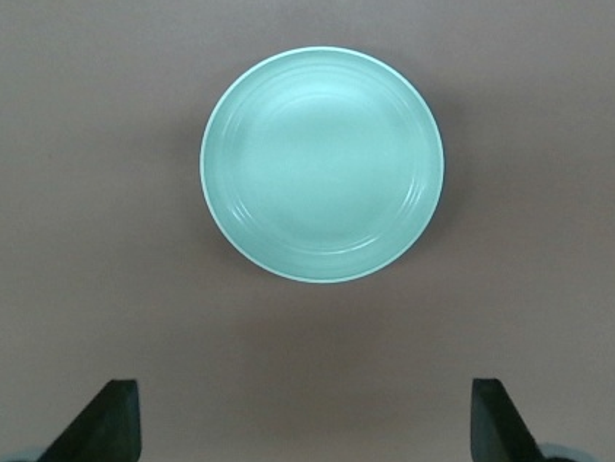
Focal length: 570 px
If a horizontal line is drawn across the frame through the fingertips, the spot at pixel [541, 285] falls above it.
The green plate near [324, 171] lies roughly 13 inches from the fingertips.
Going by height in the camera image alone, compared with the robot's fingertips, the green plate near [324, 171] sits higher.
